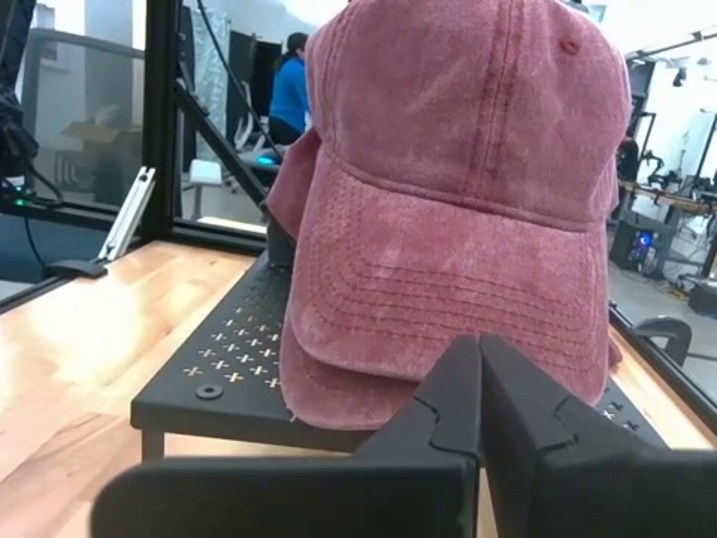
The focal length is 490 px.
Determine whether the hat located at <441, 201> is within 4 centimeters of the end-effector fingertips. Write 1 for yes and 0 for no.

0

